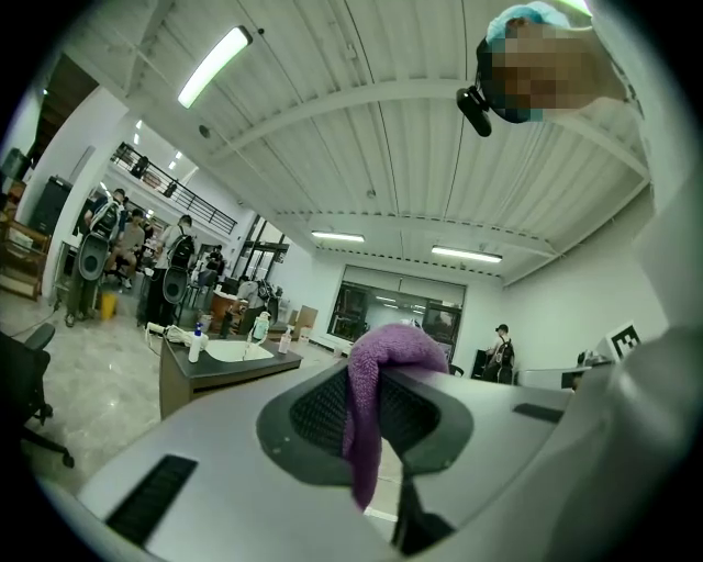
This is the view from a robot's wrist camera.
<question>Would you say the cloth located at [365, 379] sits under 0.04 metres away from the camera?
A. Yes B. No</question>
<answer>B</answer>
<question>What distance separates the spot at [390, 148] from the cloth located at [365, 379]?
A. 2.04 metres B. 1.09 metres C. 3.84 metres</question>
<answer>A</answer>
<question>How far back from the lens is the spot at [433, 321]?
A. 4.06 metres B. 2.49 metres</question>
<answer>A</answer>
